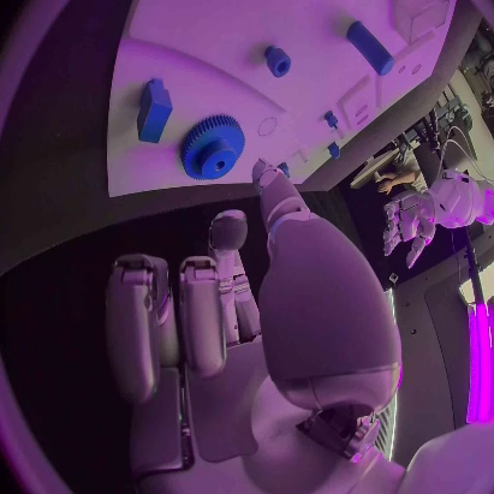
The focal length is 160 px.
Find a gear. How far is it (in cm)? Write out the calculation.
Position in the image: (213, 147)
Edges: (186, 173), (237, 122)
Apparent size = √((237 - 186)² + (173 - 122)²) = 72 px
Actual size ≈ 5.8 cm
Depth = focal length · actual size / apparent size = 160 · 5.8 / 72 = 12.9 cm
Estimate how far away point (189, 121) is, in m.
0.104
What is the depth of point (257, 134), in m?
0.163
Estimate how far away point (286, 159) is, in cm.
24.9
